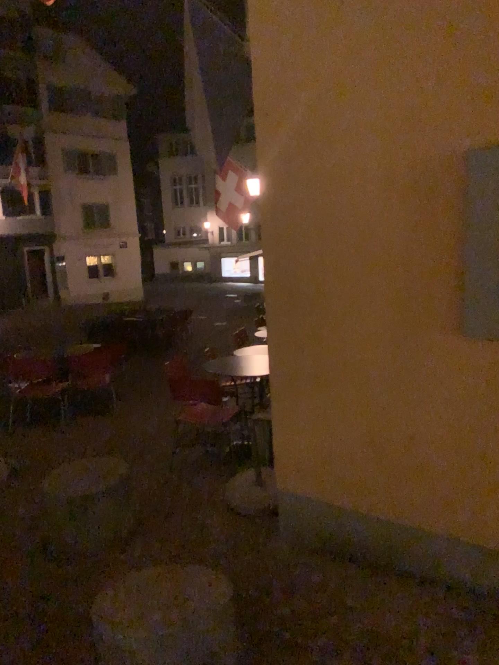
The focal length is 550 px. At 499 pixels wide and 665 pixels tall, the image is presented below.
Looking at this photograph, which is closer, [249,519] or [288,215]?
[288,215]

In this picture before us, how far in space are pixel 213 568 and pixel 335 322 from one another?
1435mm

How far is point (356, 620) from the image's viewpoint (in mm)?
2275

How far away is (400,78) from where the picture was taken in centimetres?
214

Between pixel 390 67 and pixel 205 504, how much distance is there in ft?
9.19

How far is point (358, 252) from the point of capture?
238 cm

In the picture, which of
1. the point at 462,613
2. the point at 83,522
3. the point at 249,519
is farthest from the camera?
the point at 249,519

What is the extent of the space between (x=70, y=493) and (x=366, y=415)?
5.46ft

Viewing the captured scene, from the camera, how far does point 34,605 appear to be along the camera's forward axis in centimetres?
263

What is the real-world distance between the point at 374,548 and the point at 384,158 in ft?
5.78

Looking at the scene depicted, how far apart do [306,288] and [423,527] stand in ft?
3.88

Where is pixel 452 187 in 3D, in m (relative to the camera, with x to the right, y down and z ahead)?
(0.78, -0.53, 2.10)

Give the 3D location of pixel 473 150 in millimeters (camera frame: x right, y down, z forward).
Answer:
(830, -645, 2033)

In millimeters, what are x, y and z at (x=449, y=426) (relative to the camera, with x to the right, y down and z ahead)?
(833, 418, 2277)

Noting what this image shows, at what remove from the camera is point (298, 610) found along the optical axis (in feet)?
7.80

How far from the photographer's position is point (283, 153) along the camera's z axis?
98.7 inches

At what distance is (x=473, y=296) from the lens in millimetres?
2115

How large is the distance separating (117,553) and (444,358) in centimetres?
205

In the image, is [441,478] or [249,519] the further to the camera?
[249,519]

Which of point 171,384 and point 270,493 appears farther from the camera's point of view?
point 171,384

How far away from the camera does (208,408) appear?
13.1 ft

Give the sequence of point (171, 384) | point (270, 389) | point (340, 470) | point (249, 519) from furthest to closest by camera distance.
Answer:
point (171, 384) → point (249, 519) → point (270, 389) → point (340, 470)

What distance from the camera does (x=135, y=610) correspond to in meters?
1.86
